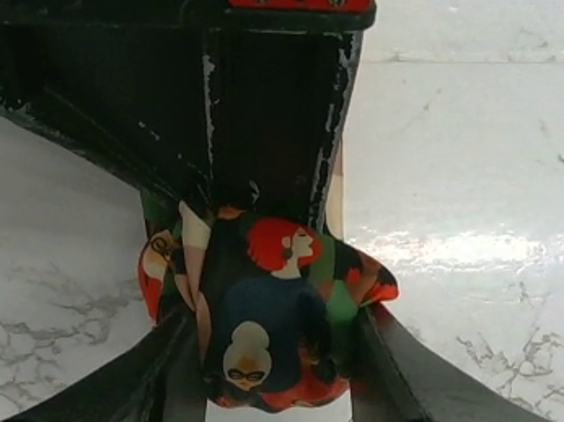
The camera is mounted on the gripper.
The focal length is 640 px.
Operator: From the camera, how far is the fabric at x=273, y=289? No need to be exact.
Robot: 129 millimetres
